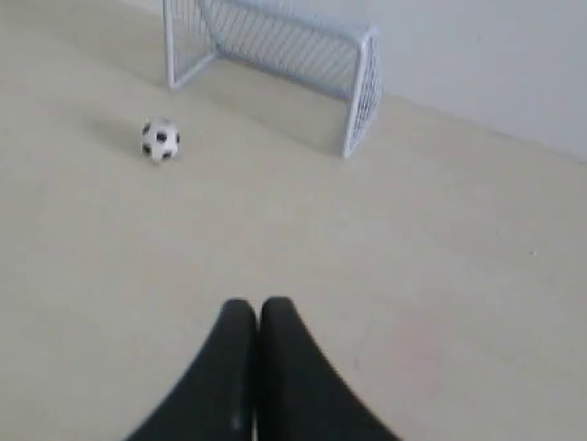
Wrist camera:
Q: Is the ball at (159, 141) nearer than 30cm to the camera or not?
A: No.
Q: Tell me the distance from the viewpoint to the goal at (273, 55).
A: The depth is 67.6cm.
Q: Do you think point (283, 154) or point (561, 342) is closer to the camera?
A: Going with point (561, 342).
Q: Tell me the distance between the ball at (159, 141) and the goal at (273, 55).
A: Just about 17.5cm.
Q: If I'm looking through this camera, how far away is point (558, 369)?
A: Roughly 47.2cm from the viewpoint.
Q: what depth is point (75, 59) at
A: About 68.8cm from the camera.
